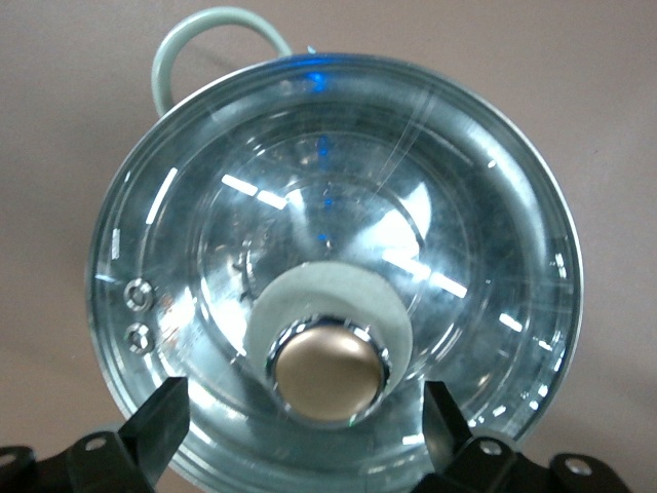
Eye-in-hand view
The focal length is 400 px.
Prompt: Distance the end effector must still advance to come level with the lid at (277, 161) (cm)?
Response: 6.5 centimetres

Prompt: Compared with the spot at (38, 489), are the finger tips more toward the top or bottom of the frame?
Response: top

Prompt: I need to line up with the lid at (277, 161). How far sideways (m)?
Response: left by 0.020 metres

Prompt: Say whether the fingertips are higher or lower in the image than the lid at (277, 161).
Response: lower

